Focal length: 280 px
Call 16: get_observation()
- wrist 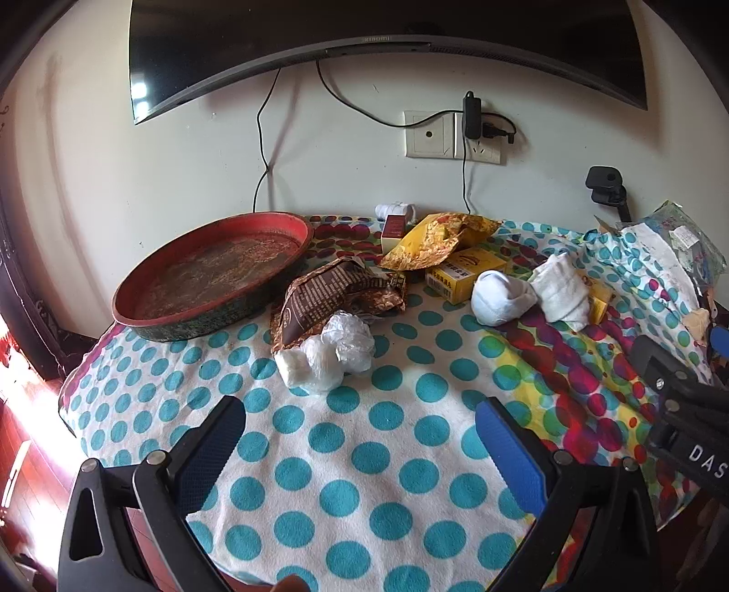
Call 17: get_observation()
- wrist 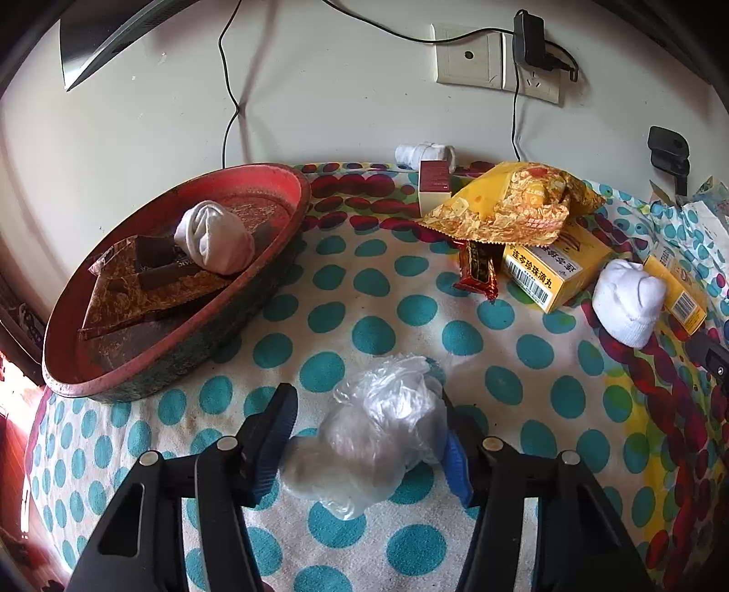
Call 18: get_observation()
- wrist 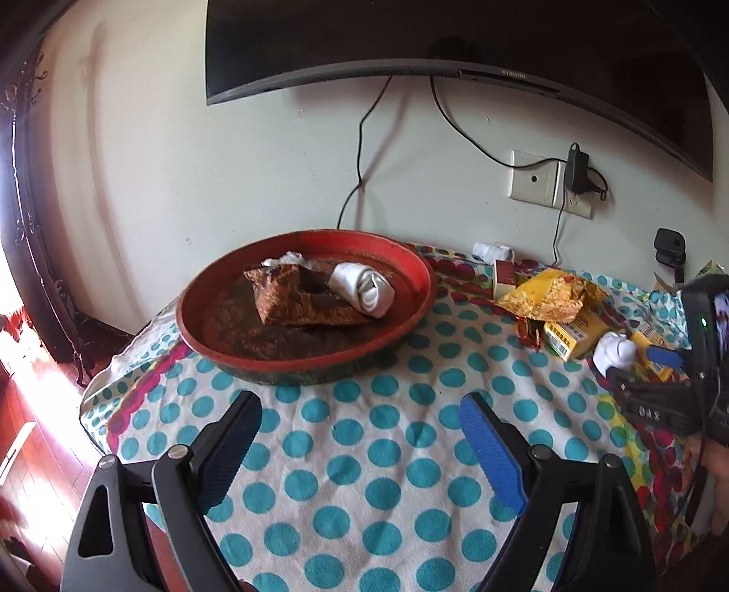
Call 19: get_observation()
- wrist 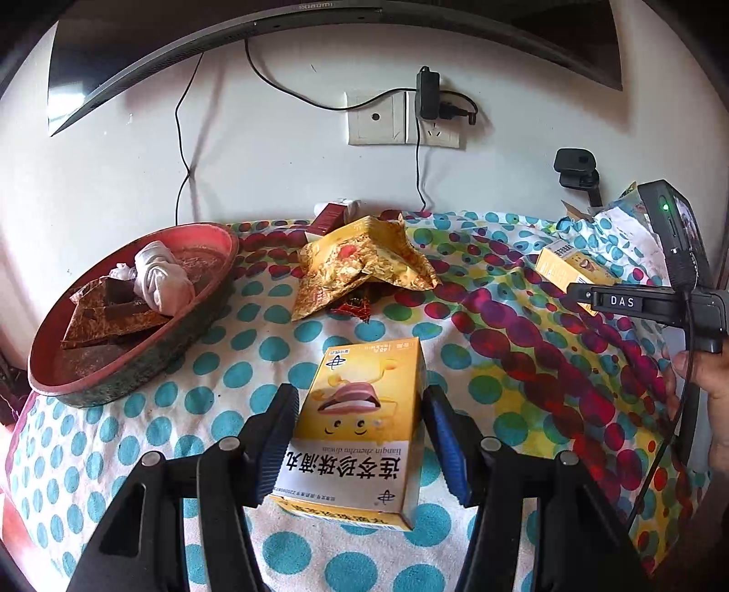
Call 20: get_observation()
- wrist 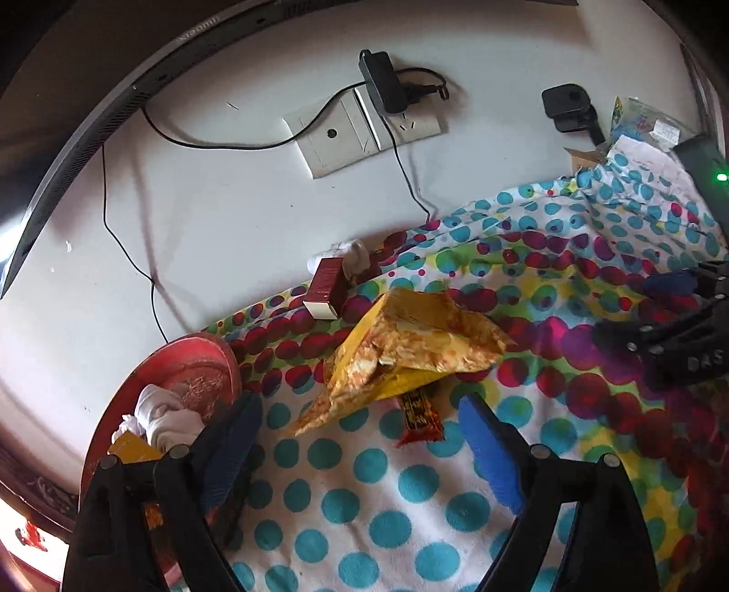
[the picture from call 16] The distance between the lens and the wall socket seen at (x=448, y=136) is 15.3 in.
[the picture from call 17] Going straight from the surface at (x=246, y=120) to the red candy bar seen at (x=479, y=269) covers 14.3 in.
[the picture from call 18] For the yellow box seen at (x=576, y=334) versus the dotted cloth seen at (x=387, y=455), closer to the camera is the dotted cloth.
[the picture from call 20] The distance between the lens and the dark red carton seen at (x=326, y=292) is 10.5 in.
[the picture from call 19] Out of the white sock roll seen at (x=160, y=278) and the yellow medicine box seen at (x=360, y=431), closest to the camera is the yellow medicine box.
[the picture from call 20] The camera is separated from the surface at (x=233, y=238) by 12.5 in.
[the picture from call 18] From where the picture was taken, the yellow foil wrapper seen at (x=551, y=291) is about 10.9 in away.
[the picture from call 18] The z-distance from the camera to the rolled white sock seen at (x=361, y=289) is 11.7 in.
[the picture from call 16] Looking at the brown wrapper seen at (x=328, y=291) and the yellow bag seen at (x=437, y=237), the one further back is the yellow bag.
